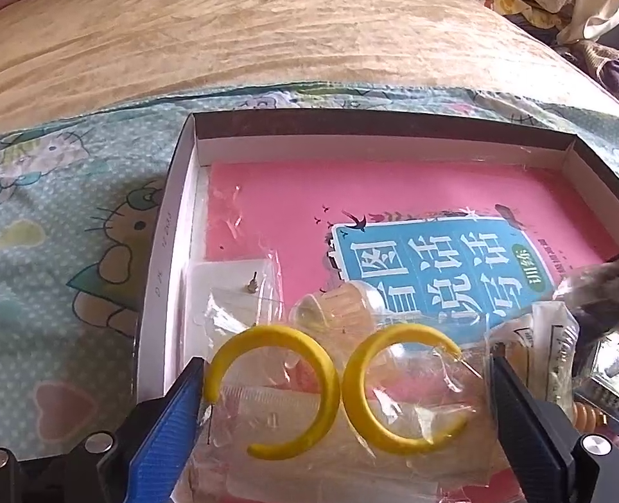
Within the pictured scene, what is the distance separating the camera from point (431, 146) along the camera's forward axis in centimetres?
26.0

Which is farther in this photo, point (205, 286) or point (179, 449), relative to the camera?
point (205, 286)

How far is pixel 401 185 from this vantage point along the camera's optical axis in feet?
0.80

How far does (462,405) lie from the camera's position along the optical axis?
107 millimetres

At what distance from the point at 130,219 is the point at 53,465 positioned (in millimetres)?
159

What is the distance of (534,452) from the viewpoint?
0.225ft

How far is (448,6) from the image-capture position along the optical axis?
2.243ft

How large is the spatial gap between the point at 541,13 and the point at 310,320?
5.730 feet

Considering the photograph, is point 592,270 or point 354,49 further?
point 354,49

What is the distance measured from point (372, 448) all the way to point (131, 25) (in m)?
0.59

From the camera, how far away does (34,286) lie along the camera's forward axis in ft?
0.54

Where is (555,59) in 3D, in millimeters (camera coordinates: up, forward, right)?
(365, 569, 447)

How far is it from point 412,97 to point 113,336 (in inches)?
12.31

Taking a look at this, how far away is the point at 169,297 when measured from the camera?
0.15 metres

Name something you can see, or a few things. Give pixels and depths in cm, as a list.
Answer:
- shallow cardboard box (180,213): 18.8 cm
- pink book (398,200): 23.5 cm

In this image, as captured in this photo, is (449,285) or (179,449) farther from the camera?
(449,285)

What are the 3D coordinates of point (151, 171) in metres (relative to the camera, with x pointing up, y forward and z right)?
(0.051, 0.235, -0.101)

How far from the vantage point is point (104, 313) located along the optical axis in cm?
16.4
